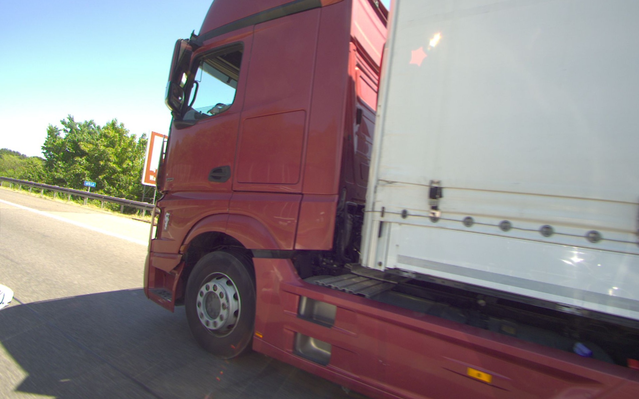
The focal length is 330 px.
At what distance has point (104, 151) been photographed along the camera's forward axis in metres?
26.1

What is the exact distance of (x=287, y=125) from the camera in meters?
2.76

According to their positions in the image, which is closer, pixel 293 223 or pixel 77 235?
pixel 293 223

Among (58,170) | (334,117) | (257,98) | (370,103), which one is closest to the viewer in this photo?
(370,103)

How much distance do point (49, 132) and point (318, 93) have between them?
38.4 meters

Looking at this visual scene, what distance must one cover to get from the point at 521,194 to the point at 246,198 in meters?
2.12

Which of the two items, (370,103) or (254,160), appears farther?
(254,160)

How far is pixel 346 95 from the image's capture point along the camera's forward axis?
248 centimetres

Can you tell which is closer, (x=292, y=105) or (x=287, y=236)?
(x=287, y=236)

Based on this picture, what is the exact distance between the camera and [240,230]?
9.67 ft

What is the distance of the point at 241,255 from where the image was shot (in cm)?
289

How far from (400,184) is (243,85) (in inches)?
63.1

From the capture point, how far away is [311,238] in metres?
2.55

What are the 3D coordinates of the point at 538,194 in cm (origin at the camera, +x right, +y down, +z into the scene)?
(119, -7, 179)

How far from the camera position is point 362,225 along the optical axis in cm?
232

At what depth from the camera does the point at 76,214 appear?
13.0 metres

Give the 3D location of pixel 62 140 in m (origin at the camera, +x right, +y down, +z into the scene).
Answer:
(-25.08, -6.35, 31.85)

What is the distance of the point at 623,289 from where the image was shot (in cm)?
160

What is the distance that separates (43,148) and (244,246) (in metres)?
38.4

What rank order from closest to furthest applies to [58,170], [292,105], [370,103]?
[370,103] < [292,105] < [58,170]

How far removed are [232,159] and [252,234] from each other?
0.75m

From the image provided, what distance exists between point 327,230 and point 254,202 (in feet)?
2.75

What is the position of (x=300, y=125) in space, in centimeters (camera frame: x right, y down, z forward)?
(-16, -65, 266)
